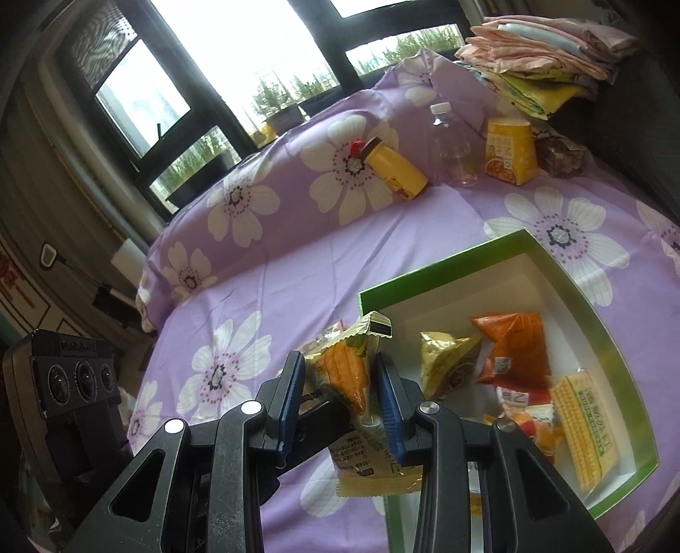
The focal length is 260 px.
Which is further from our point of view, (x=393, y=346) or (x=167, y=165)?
(x=167, y=165)

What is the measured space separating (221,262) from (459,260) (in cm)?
62.0

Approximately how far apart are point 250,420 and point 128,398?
1.19 m

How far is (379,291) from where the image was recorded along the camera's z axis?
0.27m

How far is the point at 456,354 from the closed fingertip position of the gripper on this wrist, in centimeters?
12.5

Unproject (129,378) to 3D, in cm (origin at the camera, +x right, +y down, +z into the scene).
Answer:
(-164.8, 69.3, 149.3)

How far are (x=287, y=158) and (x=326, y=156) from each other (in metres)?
0.09

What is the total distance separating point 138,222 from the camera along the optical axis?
1.11 metres

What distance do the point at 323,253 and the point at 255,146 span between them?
93.4cm

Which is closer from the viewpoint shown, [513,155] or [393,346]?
[393,346]

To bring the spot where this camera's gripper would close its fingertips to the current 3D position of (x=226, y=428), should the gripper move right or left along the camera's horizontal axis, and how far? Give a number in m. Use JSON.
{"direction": "left", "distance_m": 0.035}

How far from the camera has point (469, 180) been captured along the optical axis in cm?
42.2

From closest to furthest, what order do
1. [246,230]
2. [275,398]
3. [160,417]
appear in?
1. [275,398]
2. [160,417]
3. [246,230]

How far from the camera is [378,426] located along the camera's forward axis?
98mm

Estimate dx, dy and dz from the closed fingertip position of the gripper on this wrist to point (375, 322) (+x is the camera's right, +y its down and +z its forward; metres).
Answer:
(0.015, -0.023, -0.018)

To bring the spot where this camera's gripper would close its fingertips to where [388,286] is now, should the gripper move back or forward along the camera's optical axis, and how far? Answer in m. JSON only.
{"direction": "forward", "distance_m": 0.140}

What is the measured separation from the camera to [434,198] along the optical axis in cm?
43.4

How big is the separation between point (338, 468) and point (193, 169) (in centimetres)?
151.7

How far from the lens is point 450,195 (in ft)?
1.35

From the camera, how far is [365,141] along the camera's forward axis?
1.595 ft

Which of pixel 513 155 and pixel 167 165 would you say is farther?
pixel 167 165

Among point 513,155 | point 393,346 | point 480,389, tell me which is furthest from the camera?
point 513,155

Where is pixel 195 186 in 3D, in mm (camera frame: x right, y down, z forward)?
(-796, -576, 1221)

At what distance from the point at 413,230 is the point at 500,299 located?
19.4 centimetres

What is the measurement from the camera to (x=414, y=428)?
0.238 feet

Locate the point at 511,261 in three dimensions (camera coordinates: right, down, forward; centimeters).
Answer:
(19.6, -3.3, 25.0)

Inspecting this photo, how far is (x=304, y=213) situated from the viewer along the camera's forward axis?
1.884ft
